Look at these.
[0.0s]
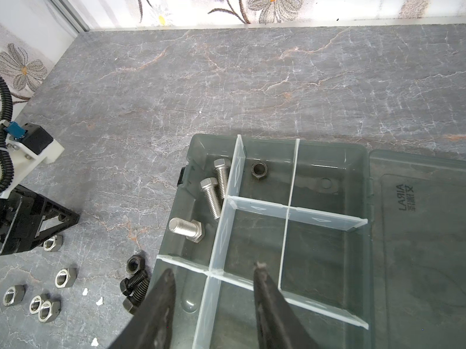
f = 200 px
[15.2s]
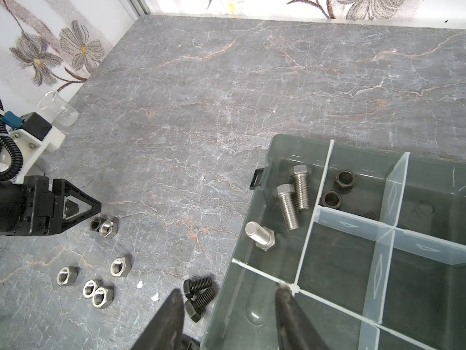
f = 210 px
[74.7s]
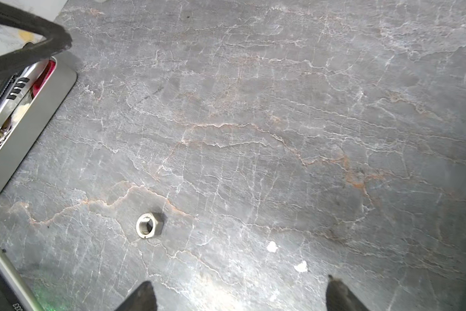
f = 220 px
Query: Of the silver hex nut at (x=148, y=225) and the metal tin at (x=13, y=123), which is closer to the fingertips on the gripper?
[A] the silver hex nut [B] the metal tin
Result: [A] the silver hex nut
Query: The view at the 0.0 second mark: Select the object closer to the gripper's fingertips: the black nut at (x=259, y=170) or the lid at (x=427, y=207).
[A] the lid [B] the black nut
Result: [B] the black nut
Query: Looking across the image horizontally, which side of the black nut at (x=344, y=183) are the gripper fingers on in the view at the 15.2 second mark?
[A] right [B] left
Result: [B] left
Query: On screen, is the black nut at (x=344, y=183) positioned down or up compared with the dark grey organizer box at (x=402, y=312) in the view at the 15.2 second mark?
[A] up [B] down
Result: [A] up
